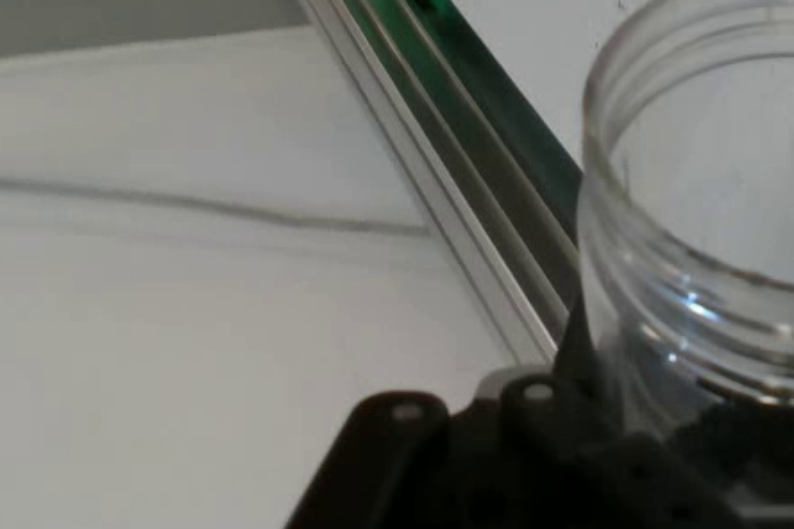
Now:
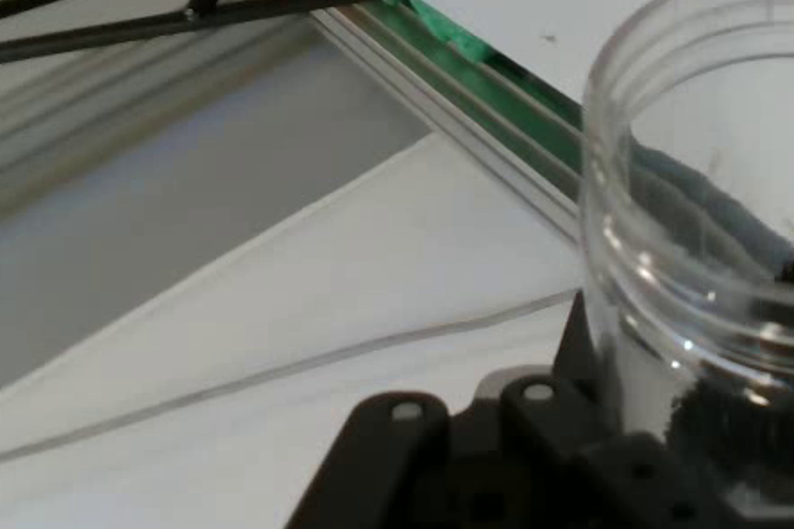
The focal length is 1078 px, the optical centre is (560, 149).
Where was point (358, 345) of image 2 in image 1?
[153, 195]
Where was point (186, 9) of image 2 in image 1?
out of view
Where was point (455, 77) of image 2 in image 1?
out of view
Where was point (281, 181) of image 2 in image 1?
[134, 7]
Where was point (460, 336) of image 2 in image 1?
[262, 227]
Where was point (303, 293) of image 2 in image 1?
[114, 123]
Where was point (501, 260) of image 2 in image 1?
[331, 171]
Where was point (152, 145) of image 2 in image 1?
out of view
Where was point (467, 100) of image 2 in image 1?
[360, 7]
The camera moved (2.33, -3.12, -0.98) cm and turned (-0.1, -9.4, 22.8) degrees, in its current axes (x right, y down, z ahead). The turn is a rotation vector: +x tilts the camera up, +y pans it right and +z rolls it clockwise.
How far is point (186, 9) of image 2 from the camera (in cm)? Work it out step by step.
Same point in image 1: out of view, so can't triangulate
Estimated depth ≈ 78.3 cm
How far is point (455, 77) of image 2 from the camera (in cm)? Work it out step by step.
Same point in image 1: out of view, so can't triangulate
Estimated depth ≈ 87.4 cm
